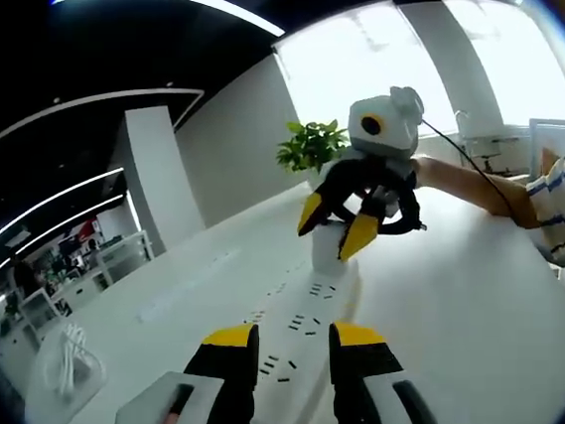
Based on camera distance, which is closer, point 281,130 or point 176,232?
point 281,130

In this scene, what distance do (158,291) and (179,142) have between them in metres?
3.842

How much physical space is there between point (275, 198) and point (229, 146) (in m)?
2.012

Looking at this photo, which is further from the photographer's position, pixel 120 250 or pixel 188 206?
pixel 188 206

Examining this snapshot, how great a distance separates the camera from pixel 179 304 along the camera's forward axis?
0.311 metres

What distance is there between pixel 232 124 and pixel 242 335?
3.117m

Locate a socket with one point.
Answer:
(321, 290)

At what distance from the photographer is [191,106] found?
9.698 ft

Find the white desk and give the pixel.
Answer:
(478, 296)

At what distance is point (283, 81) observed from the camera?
2.261 m

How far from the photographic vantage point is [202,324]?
23.6 centimetres

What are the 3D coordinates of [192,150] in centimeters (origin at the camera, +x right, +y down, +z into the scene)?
(-160.6, -111.5, 339.0)

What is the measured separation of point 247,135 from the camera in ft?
9.042

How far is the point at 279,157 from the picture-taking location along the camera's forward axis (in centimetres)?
107.6

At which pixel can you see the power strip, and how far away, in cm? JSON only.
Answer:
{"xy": [299, 326], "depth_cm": 15.5}

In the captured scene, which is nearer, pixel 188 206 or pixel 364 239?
pixel 364 239

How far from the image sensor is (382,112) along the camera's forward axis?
0.184 m

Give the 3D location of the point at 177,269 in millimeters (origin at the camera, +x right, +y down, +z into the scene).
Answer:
(-296, 156, 519)

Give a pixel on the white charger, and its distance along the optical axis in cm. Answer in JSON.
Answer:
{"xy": [327, 244], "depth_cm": 20.4}

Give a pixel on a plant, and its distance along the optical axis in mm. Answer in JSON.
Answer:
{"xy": [312, 142], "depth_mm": 912}

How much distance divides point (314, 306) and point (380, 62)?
95.03 inches

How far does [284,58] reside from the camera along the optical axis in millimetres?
2138
